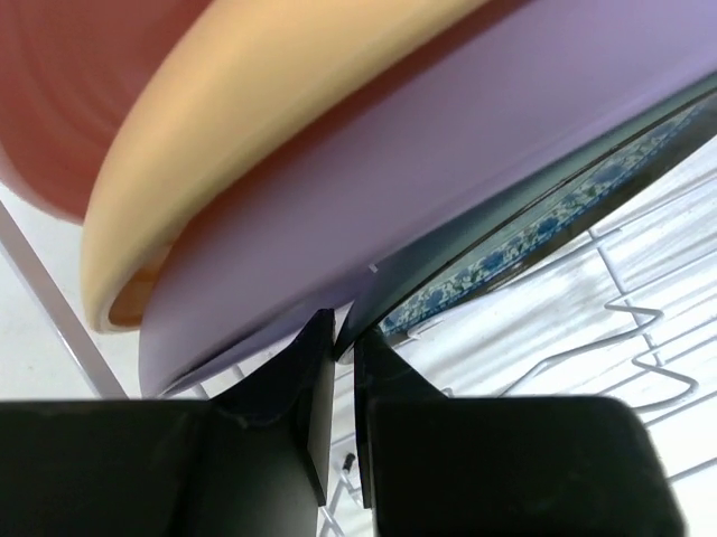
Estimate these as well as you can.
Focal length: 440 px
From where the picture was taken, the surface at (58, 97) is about 124 mm away.
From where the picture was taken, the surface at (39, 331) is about 257 mm away.
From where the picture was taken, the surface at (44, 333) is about 257 mm away.
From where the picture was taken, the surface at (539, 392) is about 244 mm away.
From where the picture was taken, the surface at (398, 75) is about 68 mm away.
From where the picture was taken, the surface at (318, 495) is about 87 mm away.
